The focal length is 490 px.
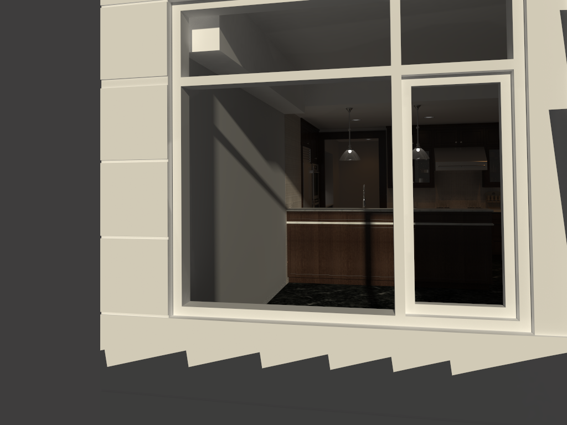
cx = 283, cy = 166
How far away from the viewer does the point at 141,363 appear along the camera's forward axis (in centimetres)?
337

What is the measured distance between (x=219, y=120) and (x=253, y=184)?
1.24 meters

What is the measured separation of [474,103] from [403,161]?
14.3 feet

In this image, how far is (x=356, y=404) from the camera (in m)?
3.06

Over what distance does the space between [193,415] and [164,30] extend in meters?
2.63

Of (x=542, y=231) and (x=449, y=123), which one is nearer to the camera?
(x=542, y=231)

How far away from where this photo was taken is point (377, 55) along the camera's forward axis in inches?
229

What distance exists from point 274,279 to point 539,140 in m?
4.22

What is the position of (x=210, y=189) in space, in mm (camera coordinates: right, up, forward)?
(-632, -201, 4241)

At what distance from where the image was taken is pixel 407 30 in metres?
4.88

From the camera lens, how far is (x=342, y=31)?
489 centimetres

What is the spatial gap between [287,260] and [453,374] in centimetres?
434

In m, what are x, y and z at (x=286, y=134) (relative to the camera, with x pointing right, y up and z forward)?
(0.05, 0.47, 7.29)

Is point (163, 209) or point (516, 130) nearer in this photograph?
point (516, 130)

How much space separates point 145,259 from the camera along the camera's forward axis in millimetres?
3379

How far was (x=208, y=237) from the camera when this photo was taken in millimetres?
4174

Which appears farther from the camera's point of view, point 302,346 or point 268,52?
point 268,52

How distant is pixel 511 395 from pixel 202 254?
2.40 meters

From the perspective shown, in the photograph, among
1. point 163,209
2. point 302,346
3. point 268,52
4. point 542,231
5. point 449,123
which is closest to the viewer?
point 542,231

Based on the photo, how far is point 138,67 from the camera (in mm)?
3428

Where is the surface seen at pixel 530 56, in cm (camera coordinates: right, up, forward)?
(149, 66, 294)

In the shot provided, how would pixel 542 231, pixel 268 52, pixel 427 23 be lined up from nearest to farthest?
pixel 542 231 < pixel 427 23 < pixel 268 52

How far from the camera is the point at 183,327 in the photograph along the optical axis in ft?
10.9
